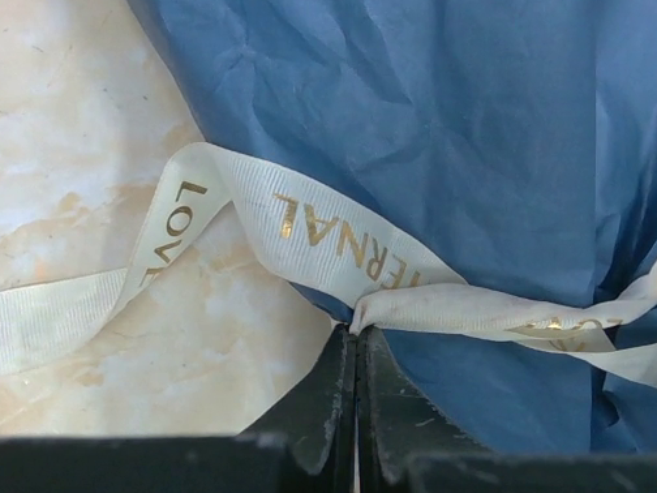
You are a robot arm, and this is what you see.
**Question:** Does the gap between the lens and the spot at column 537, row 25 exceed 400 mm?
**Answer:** Nope

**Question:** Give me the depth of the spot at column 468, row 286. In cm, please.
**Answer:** 16.0 cm

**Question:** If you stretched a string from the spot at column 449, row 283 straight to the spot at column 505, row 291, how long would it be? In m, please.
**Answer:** 0.017 m

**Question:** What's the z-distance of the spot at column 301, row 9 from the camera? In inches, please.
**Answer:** 6.2 in

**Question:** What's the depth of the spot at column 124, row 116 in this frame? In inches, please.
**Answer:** 7.2 in

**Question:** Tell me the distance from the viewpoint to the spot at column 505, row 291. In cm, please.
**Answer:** 16.3 cm

